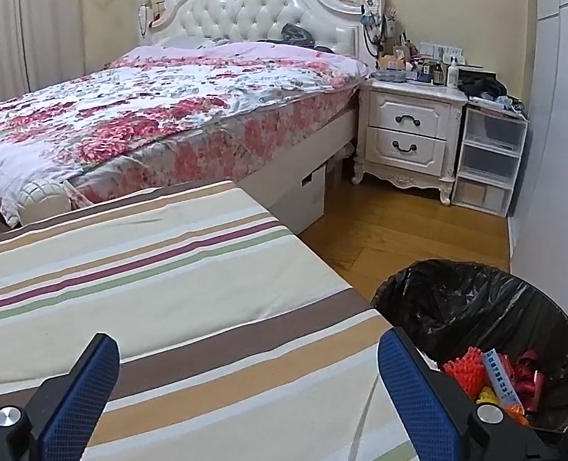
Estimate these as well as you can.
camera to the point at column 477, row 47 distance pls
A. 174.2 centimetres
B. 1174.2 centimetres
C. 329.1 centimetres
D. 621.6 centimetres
A
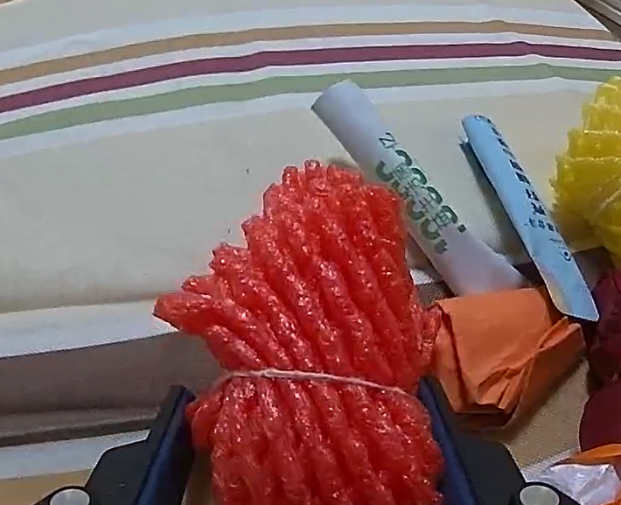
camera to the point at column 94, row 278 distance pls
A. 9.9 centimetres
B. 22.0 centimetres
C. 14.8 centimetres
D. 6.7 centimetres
C
